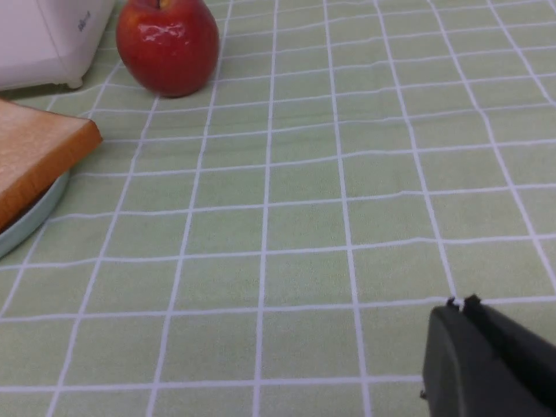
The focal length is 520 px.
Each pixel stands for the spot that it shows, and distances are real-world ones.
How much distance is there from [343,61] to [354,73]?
0.022m

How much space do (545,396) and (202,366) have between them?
189mm

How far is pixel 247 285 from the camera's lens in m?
0.281

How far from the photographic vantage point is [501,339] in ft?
0.313

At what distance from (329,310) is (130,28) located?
259mm

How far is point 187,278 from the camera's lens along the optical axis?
0.289 meters

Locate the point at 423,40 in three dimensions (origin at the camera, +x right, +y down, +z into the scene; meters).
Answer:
(0.119, -0.138, 0.442)

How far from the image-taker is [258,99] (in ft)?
1.346

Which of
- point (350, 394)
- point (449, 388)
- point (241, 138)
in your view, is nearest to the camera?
point (449, 388)

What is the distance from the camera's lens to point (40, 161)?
322 millimetres

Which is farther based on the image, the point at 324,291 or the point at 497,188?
the point at 497,188

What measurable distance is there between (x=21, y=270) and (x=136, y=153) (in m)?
0.115

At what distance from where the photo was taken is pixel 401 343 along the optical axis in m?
0.247

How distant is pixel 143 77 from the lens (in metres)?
0.406

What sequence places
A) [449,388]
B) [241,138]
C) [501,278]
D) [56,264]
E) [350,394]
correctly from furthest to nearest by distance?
1. [241,138]
2. [56,264]
3. [501,278]
4. [350,394]
5. [449,388]

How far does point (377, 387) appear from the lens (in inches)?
9.17

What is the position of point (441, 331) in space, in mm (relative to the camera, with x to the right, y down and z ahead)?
(31, 23, 100)

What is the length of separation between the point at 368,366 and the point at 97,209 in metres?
0.200

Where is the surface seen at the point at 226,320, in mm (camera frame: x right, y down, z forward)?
(-26, 57, 267)

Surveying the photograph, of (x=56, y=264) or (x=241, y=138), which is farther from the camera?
(x=241, y=138)

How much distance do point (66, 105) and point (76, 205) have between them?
5.19 inches

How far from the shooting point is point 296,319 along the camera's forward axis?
26.3 cm
